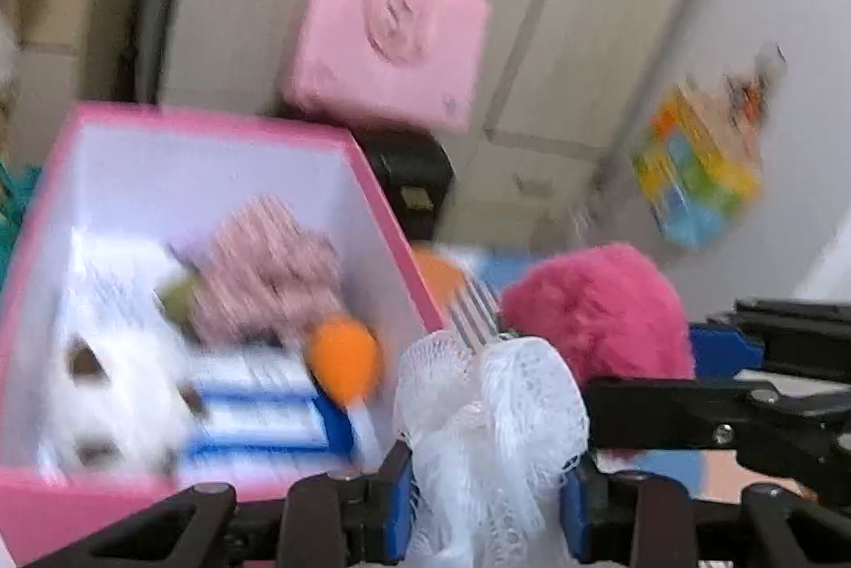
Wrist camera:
**Pulled directly away from the camera, would the pink handbag lead the way ahead of the orange ball?**
Yes

**Of the orange ball and the pink handbag, is the pink handbag the one that isn't nearer the camera?**
Yes

**Moving sideways at a steady speed, the pink box @ (27, 488) would exit the picture slowest by heading which way, left or right?**
Right

**Would a gripper starting at the left edge of the image have more or less risk of hitting the pink box @ (27, 488) than one at the right edge?**
More

